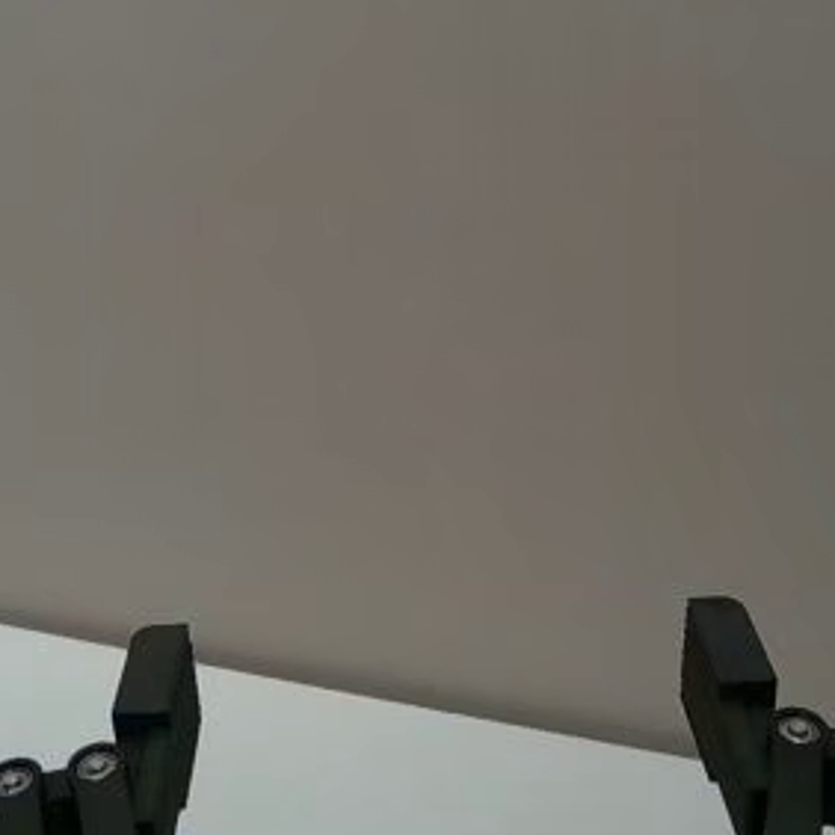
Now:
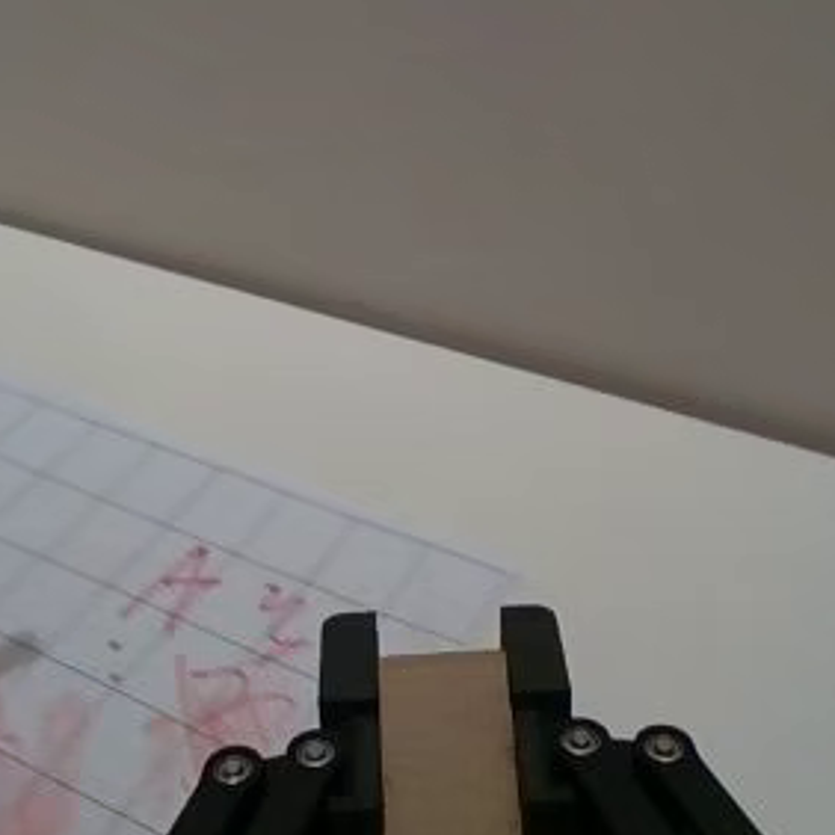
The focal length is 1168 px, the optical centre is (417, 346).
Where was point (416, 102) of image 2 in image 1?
[157, 455]
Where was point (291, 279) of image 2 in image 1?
[48, 612]
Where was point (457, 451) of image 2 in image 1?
[203, 758]
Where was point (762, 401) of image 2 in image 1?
[462, 688]
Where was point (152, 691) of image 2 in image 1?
out of view
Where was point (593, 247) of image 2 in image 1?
[312, 568]
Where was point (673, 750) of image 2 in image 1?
on the gripper
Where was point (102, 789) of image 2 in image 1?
out of view
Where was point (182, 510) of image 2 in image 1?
out of view
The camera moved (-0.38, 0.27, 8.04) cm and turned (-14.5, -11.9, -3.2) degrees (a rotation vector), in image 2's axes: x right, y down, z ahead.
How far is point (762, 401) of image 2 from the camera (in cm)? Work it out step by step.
In image 1: (462, 688)
Lens distortion: small
Corrected for the turn = (462, 688) rotated by (14.5, 11.9, 3.2) degrees = (694, 396)
Disparity in x = 694 − 762 = -68 px
Pixels from centre = 694 − 417 = 277 px
Depth = (focal length × move right − pixels from centre × move ahead) / disparity = (1168 × (-0.38) − 277 × 8.04) / (-68) = (-443.84 − 2227.08) / (-68) = -2670.92 / (-68) = 39.3 cm
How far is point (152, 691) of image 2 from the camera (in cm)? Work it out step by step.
In image 1: out of view, so can't triangulate
Estimated depth ≈ 31.0 cm
